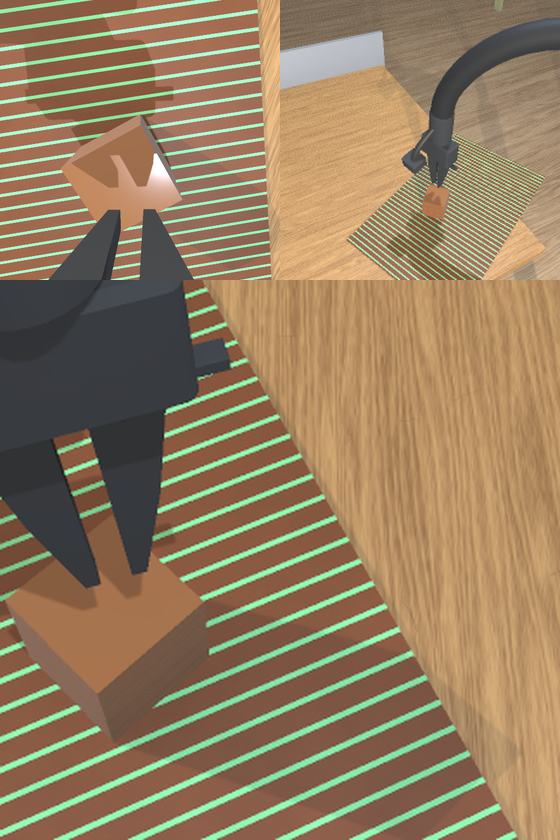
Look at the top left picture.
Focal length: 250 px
How far is the block from me, looking through this camera?
[A] 6.3 in [B] 11.4 in
A
up or down, end-effector frame, gripper line to the block, how far
Answer in inches.
0.5 in up
